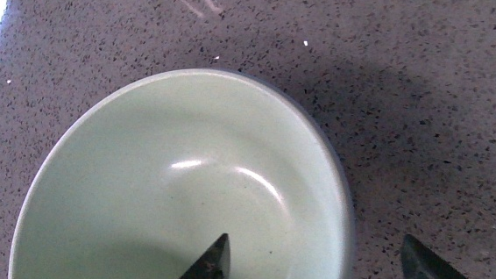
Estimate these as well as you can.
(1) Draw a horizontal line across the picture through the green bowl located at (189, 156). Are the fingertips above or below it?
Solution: below
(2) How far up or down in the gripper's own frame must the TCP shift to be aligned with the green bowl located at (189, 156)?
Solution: down: 23 millimeters
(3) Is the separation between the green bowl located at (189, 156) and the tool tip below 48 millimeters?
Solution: no
